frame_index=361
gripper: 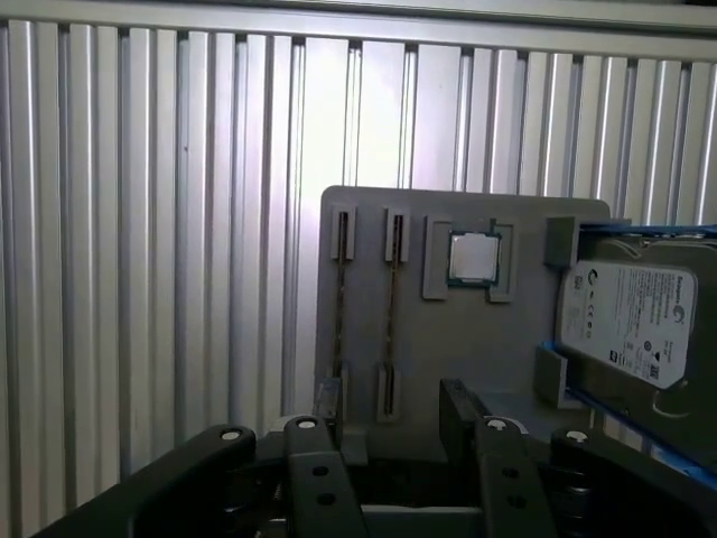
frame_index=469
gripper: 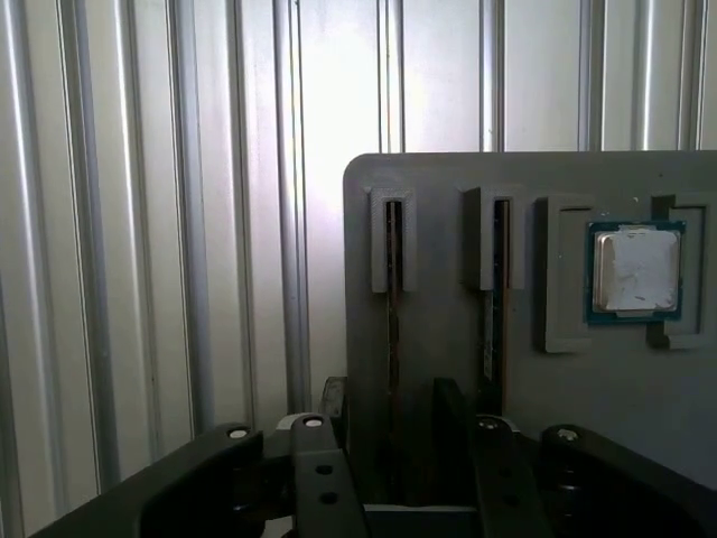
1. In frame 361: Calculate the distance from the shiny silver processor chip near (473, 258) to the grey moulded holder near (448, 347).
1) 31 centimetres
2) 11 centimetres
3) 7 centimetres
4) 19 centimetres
3
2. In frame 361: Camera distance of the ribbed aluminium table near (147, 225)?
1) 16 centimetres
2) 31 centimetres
2
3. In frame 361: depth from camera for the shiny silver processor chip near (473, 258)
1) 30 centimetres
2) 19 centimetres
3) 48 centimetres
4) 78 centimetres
1
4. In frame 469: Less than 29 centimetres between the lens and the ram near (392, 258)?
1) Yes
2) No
1
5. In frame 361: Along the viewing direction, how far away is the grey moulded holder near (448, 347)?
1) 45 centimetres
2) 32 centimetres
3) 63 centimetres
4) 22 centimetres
2
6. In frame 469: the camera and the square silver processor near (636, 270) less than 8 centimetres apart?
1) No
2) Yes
1
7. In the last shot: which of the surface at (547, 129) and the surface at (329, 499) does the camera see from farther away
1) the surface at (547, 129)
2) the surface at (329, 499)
1
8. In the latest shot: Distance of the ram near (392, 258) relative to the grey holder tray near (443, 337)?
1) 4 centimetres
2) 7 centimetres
1
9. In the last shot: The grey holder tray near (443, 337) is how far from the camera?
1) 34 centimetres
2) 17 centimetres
2
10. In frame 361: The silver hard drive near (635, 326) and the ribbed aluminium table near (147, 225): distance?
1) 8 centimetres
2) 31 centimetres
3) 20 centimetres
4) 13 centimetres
2
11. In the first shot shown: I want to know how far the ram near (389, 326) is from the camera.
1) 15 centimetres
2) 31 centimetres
2
